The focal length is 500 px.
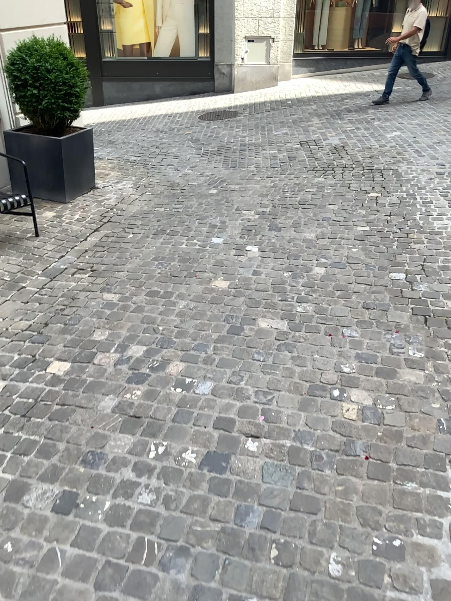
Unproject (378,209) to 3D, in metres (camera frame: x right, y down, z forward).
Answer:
(1.36, -0.75, 4.41)

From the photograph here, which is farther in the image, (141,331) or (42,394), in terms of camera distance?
(141,331)

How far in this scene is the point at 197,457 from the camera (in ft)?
6.38

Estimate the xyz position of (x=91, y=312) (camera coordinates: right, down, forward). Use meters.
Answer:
(-0.81, 0.11, 3.03)

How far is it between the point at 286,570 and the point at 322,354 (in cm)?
118

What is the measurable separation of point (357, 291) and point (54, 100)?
322 centimetres

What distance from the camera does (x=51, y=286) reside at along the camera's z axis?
11.1ft

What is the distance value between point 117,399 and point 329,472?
99cm

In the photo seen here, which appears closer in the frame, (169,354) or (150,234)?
(169,354)

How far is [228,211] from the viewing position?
458 cm

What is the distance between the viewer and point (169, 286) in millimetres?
3281

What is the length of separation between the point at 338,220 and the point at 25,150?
291cm

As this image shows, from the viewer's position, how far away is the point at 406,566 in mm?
1527

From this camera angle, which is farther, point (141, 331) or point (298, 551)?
point (141, 331)

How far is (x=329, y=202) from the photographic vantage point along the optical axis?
15.3ft

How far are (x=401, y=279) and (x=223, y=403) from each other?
160 cm

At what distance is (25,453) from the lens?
2.00 meters

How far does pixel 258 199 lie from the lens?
4.84 m

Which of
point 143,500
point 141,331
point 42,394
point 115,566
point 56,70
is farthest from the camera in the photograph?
point 56,70

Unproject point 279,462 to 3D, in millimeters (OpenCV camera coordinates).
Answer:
(210, 644, 1907)

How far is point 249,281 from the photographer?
3291mm

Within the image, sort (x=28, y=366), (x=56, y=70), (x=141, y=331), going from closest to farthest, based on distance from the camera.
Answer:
(x=28, y=366) < (x=141, y=331) < (x=56, y=70)

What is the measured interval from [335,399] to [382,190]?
323 centimetres
